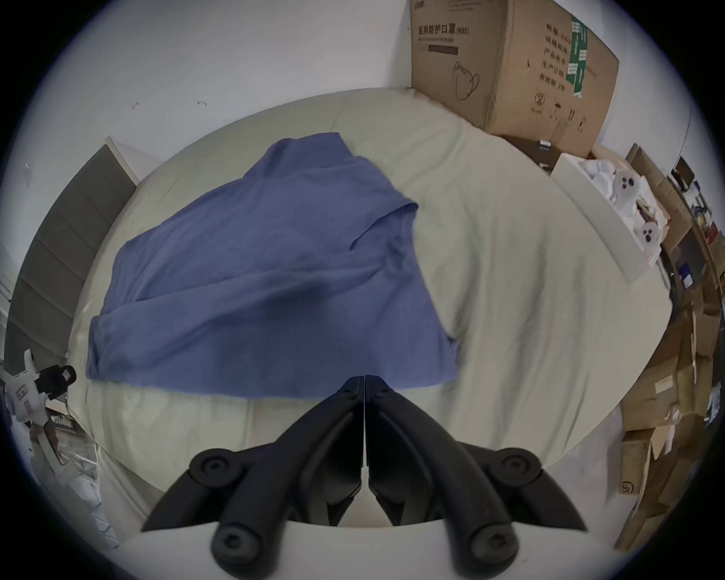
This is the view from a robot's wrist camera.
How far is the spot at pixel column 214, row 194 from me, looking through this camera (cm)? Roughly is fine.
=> about 33 cm
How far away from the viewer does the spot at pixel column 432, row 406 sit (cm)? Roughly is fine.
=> about 15 cm
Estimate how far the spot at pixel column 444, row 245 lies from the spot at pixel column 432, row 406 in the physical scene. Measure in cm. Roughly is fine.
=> about 16 cm
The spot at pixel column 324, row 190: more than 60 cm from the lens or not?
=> no
